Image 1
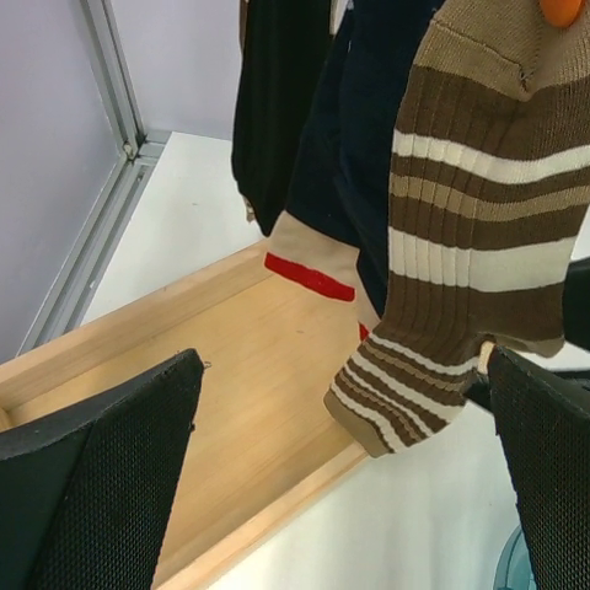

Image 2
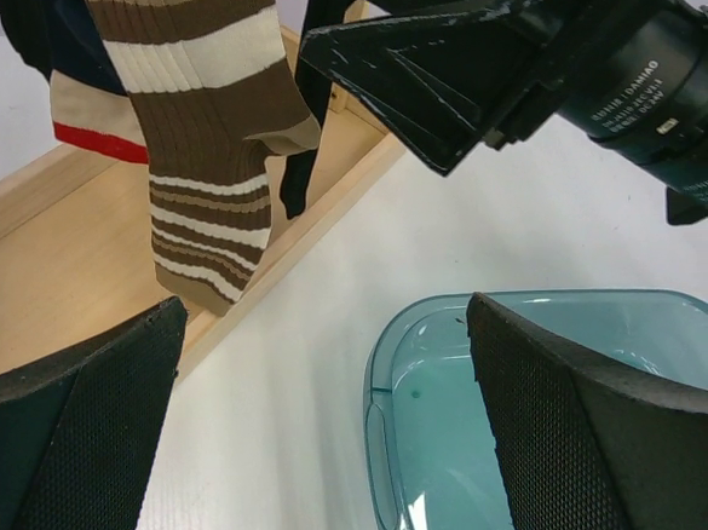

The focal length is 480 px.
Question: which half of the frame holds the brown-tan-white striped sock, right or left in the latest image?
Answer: left

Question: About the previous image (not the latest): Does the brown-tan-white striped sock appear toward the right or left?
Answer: right

